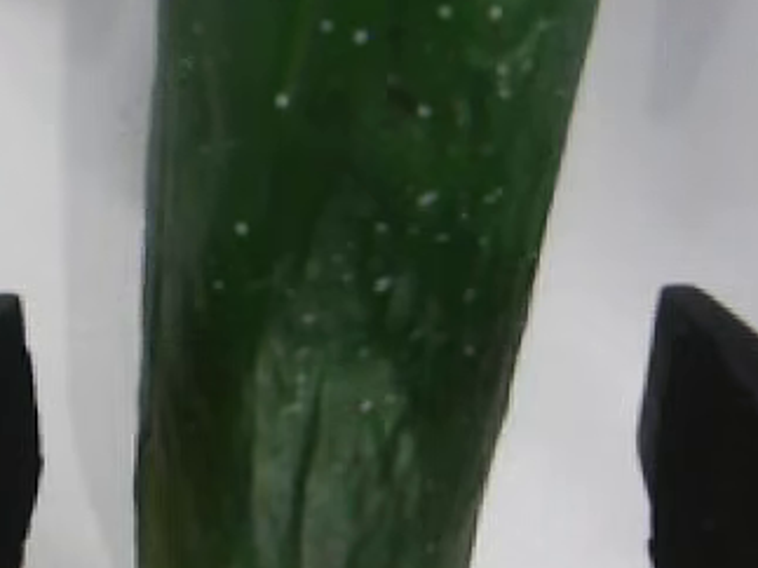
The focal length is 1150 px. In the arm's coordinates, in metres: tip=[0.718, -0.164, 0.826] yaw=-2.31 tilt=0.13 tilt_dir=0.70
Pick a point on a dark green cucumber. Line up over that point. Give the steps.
Dark green cucumber: at (383, 149)
Going straight down, the gripper lands at: (332, 370)
Offset right in the picture ≈ 0.006 m
Offset up in the picture ≈ 0.029 m
Picture right, in the arm's axes = (cos(yaw), sin(yaw)) = (cos(-2.31), sin(-2.31)) = (-0.674, -0.739)
Picture up, in the arm's axes = (-sin(yaw), cos(yaw)) = (0.739, -0.674)
Move = offset right × picture right + offset up × picture up = 0.006 × (-0.674, -0.739) + 0.029 × (0.739, -0.674) = (0.017, -0.024) m
Target = tip + move = (0.718, -0.164) + (0.017, -0.024) = (0.735, -0.188) m
Distance to move = √(0.017² + (-0.024)²) = 0.029 m
Already lined up (within 0.02 m)? 0.029 ≥ 0.02, so no
